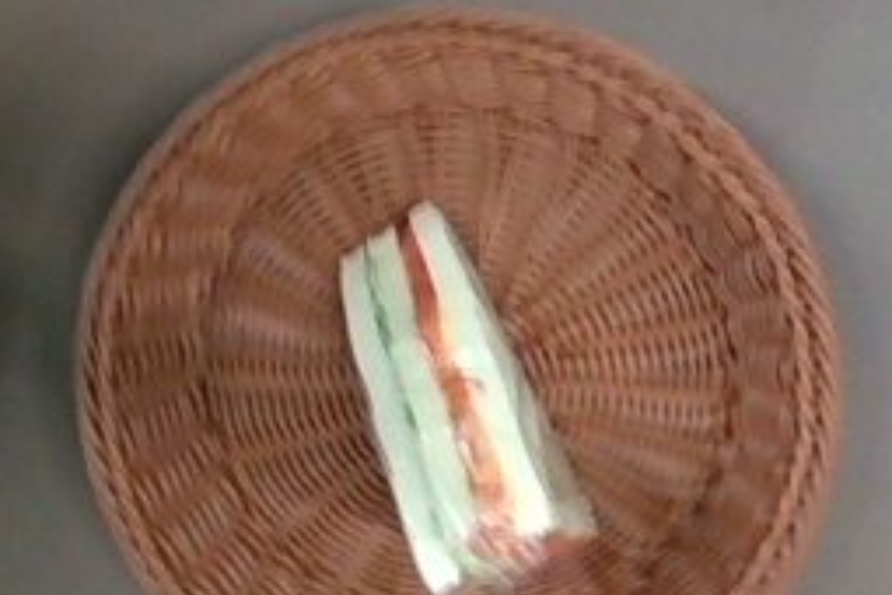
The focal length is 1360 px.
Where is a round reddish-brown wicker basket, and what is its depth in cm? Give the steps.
Pixel: (645, 260)
Edges: (78, 381), (837, 381)
Size in pixels = 837 − 78 = 759 px
Real size ≈ 29.0 cm
Distance = focal length × real size / size in pixels = 1360 × 29.0 / 759 = 52.0 cm
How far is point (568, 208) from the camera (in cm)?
54.0
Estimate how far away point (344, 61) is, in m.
0.504
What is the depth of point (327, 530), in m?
0.572
